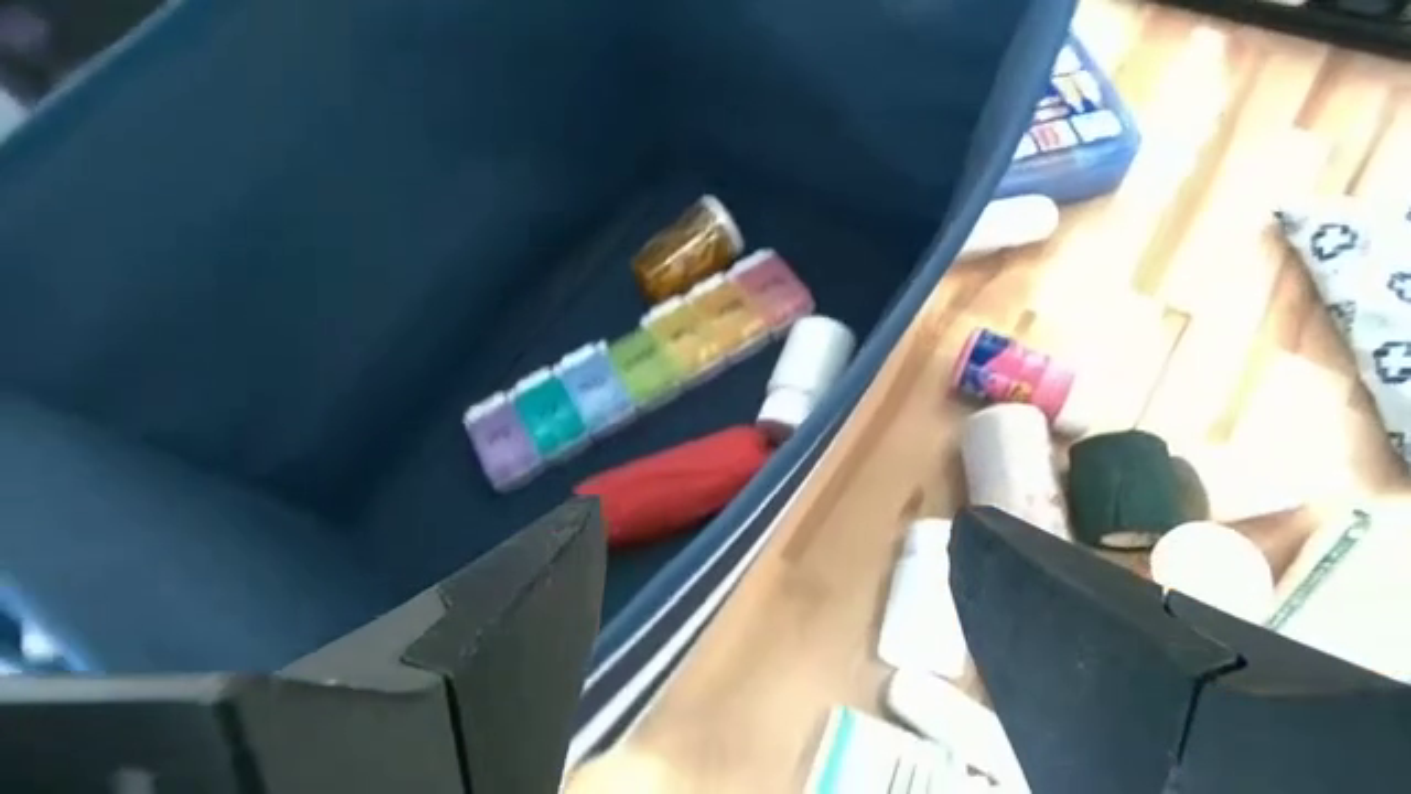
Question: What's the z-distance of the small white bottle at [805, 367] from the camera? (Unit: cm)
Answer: 41.1 cm

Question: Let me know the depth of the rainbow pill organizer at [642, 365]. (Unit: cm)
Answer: 43.9 cm

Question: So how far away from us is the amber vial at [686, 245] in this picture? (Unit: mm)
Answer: 462 mm

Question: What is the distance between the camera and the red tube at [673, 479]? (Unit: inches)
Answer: 15.4 in

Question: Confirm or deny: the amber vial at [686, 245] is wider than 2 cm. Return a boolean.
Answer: true

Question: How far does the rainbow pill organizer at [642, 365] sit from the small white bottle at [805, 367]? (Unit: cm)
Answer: 10.0 cm

